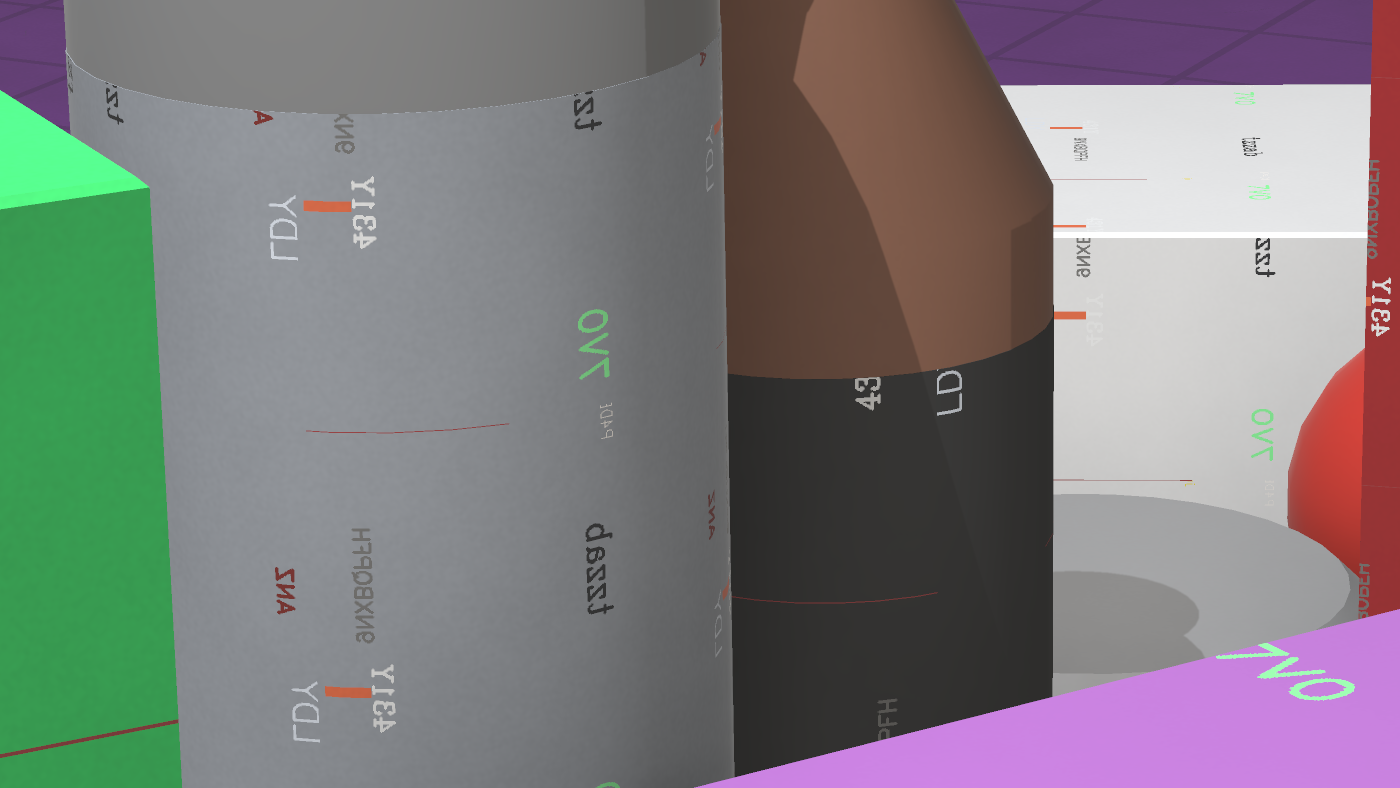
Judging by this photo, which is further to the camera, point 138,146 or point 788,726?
point 788,726

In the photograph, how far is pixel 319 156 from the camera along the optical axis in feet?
1.797

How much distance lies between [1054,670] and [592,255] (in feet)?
0.536

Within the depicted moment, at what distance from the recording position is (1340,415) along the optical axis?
76.7 centimetres

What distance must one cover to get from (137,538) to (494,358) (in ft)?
0.479

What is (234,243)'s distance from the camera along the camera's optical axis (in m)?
0.554

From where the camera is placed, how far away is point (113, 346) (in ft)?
1.337

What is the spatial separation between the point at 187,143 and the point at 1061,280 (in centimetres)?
29.5

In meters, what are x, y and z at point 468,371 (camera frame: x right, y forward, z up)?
(-0.026, 0.556, 0.002)

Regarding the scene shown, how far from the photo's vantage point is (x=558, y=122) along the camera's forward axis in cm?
55.2

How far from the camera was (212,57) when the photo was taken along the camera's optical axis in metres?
0.548

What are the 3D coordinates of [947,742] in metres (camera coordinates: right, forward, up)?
(0.029, 0.590, -0.041)

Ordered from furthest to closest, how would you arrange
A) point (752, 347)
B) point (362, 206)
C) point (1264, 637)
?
point (1264, 637), point (752, 347), point (362, 206)

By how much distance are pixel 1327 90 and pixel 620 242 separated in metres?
0.369

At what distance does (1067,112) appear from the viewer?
2.940ft

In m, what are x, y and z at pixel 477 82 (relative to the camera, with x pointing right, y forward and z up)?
(-0.024, 0.547, 0.034)

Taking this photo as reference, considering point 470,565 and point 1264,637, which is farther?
point 1264,637

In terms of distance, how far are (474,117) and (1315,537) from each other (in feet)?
0.841

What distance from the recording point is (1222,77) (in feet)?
3.791

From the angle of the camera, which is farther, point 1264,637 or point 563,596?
point 1264,637

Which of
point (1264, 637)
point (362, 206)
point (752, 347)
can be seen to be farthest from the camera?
point (1264, 637)

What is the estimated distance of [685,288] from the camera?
573 millimetres

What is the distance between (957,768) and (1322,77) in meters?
0.594
